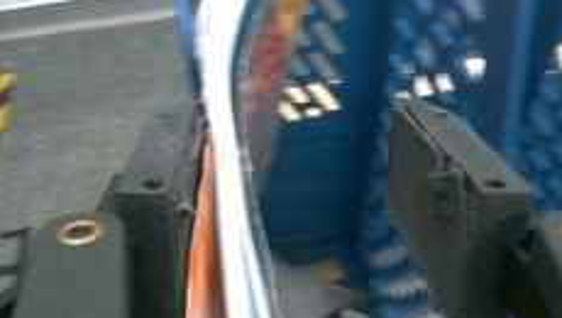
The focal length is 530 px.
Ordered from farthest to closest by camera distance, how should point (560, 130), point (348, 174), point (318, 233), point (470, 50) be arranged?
point (318, 233) → point (348, 174) → point (560, 130) → point (470, 50)

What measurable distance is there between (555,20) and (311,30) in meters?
0.113

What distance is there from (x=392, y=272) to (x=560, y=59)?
0.140m

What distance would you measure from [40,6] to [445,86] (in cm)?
158.8

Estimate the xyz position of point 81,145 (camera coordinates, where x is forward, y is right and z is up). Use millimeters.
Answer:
(1267, -488, 33)

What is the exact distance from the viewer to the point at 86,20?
156.7 cm

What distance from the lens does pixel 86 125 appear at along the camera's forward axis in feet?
4.278

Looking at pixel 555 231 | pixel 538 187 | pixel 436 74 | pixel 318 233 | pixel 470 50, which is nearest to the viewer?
pixel 555 231

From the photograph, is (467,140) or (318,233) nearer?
(467,140)

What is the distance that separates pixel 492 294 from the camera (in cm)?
8.0

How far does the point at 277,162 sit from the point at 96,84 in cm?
122.4

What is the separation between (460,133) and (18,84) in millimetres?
1535

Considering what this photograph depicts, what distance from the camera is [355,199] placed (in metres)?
0.343

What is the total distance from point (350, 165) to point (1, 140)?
1.222 meters

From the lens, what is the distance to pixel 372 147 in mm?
294

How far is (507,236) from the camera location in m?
0.077

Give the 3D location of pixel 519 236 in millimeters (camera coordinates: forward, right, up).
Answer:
(77, 33, -11)

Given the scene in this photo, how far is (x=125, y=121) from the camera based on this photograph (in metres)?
1.312

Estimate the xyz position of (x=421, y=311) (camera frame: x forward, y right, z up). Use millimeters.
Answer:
(276, 69, -75)

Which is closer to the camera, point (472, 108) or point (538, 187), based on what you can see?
point (472, 108)

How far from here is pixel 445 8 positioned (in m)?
0.176

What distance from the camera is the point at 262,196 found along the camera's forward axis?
0.326 metres

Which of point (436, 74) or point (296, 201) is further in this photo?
point (296, 201)
